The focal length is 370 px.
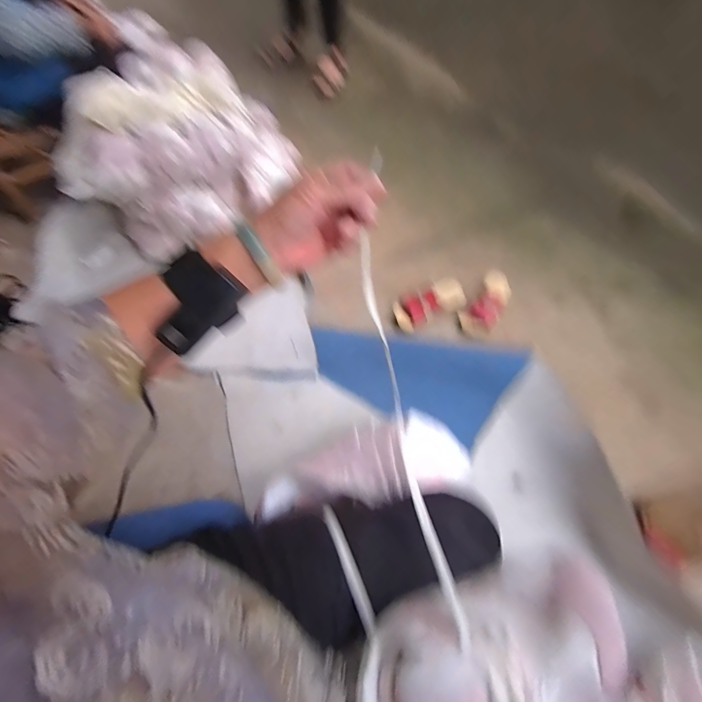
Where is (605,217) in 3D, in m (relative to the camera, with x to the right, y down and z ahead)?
(1.244, -0.652, 1.819)

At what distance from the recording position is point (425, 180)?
1.559 meters

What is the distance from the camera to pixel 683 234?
1.678m

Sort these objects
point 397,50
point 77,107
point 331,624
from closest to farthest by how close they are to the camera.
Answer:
point 331,624 < point 77,107 < point 397,50

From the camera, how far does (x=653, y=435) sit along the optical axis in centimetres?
92.5

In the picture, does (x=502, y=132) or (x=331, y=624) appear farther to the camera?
(x=502, y=132)

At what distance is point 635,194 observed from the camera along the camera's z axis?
178.3cm

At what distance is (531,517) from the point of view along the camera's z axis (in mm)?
822

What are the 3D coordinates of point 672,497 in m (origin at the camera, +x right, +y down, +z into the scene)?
(0.619, 0.281, 0.716)

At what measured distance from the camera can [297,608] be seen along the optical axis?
37.5 cm

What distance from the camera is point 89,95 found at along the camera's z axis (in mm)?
868

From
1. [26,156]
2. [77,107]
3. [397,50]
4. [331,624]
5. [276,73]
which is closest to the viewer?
[331,624]

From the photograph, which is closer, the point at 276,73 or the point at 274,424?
the point at 274,424

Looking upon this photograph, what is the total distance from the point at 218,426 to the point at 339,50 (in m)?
1.754

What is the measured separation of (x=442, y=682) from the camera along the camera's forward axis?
0.999ft

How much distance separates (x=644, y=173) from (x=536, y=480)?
180.4 cm

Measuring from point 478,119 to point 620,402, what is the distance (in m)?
1.708

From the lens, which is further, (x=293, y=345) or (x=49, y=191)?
(x=49, y=191)

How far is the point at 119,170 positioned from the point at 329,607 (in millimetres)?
1024

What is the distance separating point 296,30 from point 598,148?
1.631 metres

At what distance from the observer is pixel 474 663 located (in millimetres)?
304

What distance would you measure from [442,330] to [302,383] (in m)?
0.418

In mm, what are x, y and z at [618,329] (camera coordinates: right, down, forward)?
(896, -73, 1244)
